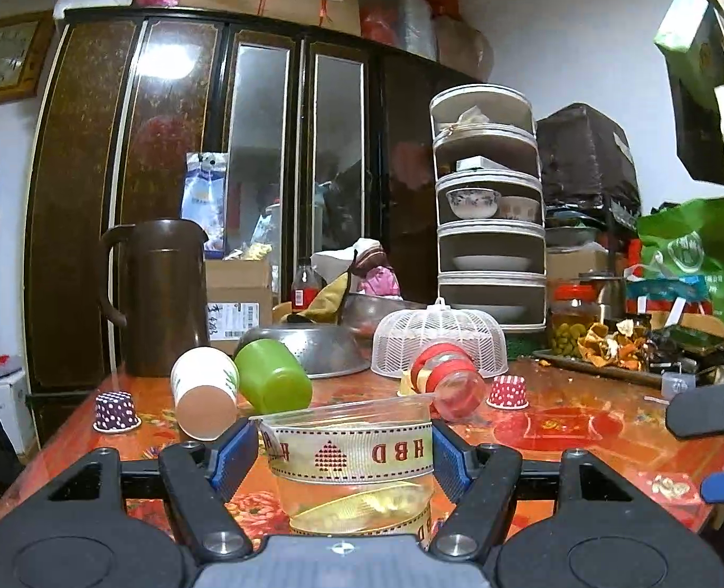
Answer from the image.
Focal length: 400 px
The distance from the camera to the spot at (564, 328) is 63 centimetres.
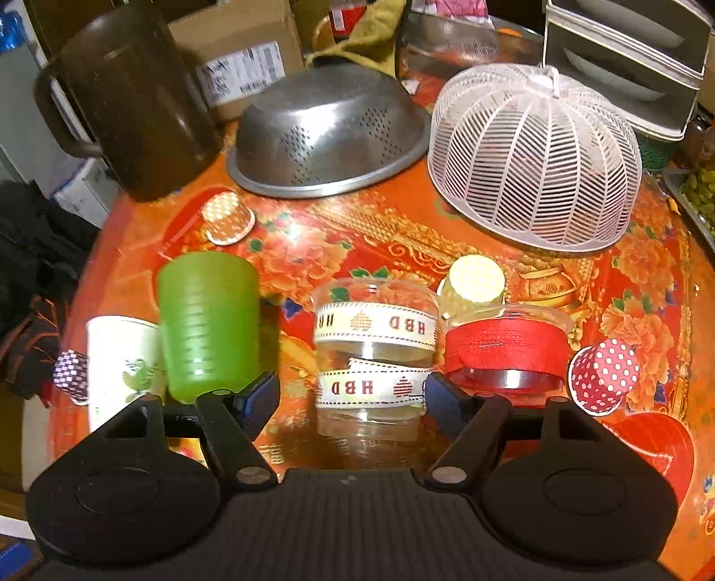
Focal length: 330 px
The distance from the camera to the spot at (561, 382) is 13 centimetres.
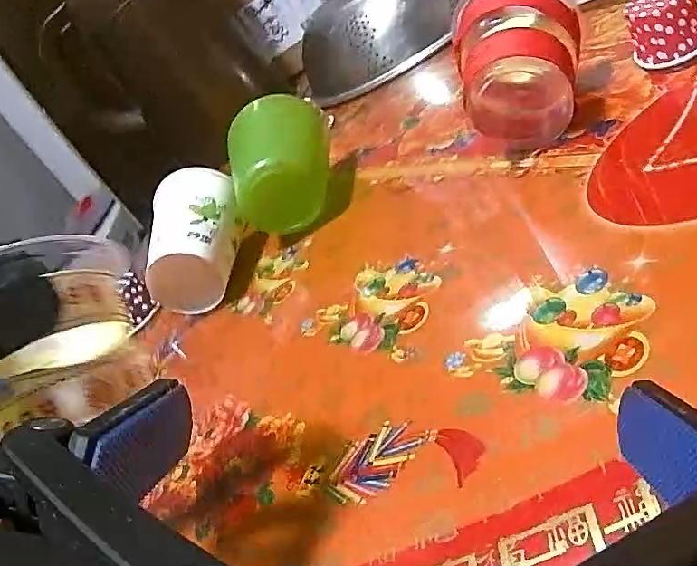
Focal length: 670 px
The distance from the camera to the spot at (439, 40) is 54 centimetres.
